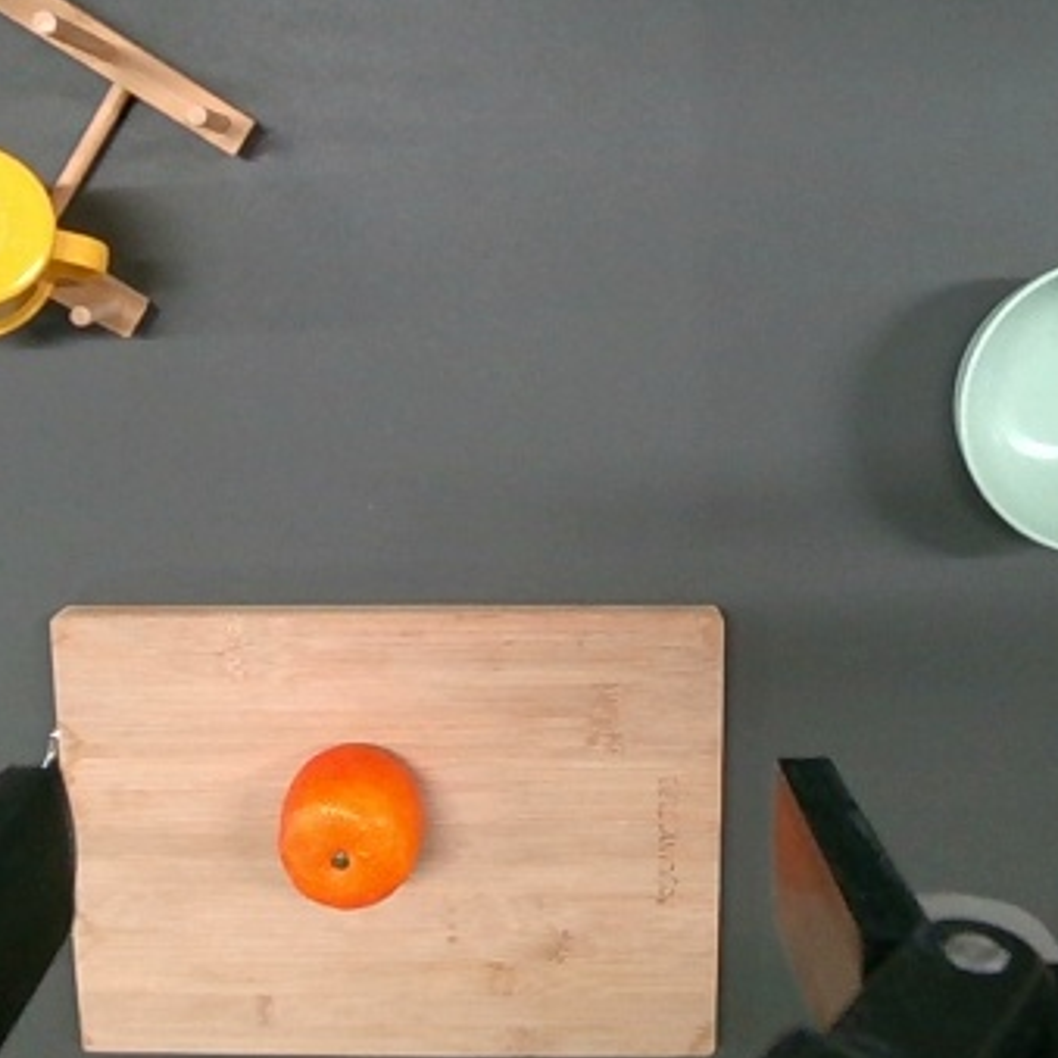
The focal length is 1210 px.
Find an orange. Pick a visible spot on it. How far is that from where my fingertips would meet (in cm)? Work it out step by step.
Where the fingertips would meet: at (426, 841), depth ≈ 16.4 cm
Orange: at (351, 822), depth ≈ 55.2 cm
Forward = object depth - fingertip depth = 55.2 - 16.4 = 38.8 cm
Right of the fingertips ≈ -5.9 cm
Down from the fingertips ≈ 13.8 cm
Straight-line distance = sqrt(forward^2 + right^2 + down^2) = sqrt(38.8^2 + (-5.9)^2 + 13.8^2) = 41.6 cm
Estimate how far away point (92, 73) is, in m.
0.575
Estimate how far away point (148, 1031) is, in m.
0.629
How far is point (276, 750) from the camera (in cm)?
60.5
